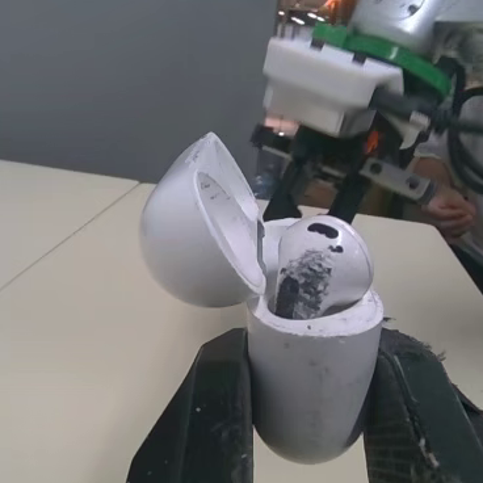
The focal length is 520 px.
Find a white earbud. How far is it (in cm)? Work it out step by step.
Position in the image: (324, 276)
Endpoints: (321, 316), (329, 216)
Size in the image = √((329 − 321)² + (316 − 216)²) = 100 px
True size ≈ 1.5 cm
Distance = focal length × true size / size in the image = 520 × 1.5 / 100 = 7.8 cm
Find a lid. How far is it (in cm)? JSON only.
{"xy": [202, 230], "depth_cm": 7.4}
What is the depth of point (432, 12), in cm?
23.9
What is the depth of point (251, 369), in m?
0.078
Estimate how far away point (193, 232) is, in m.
0.074
